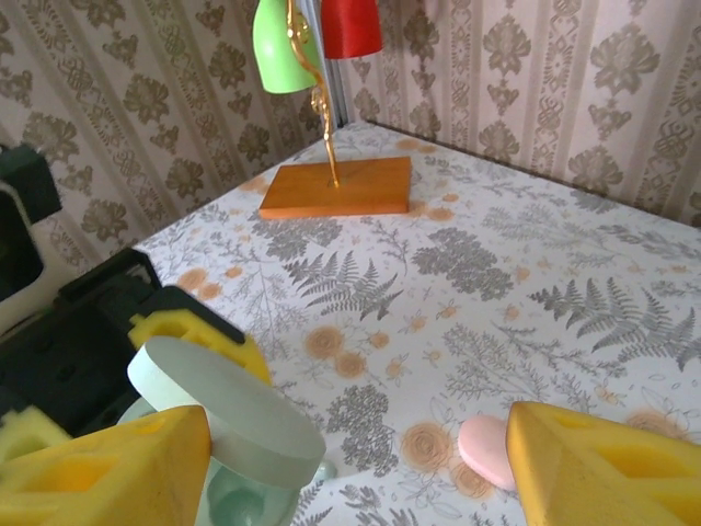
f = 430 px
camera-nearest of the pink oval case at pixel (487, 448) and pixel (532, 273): The pink oval case at pixel (487, 448)
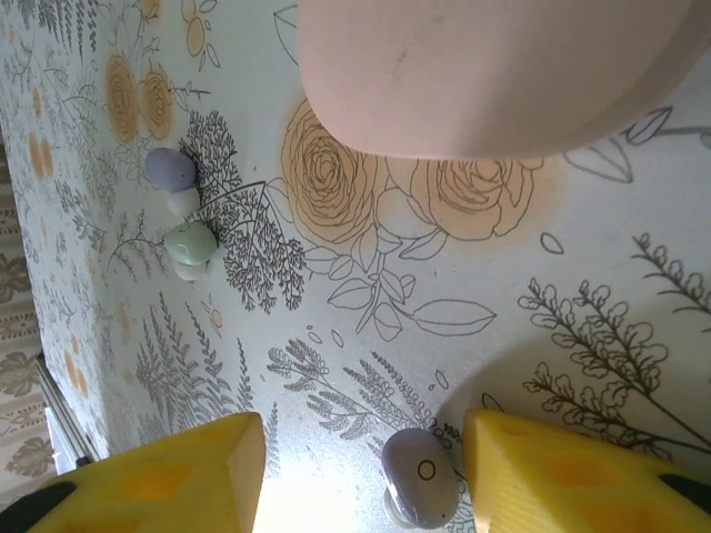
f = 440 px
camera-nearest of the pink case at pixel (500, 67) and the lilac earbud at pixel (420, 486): The pink case
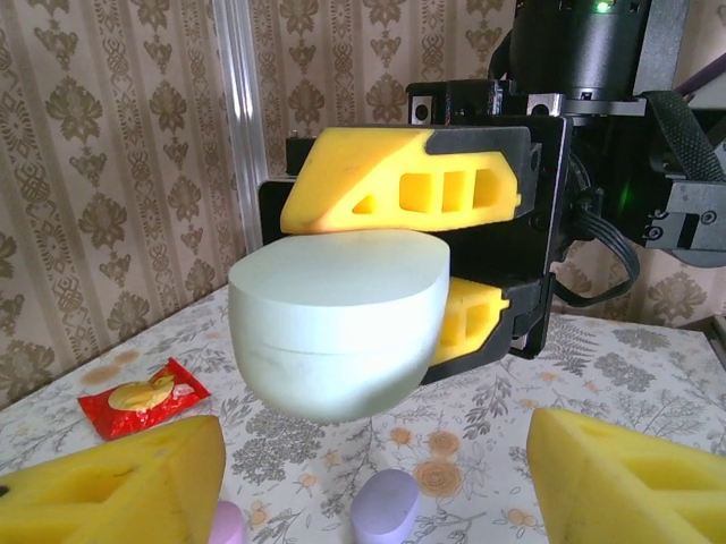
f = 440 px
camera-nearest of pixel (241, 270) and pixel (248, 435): Pixel (241, 270)
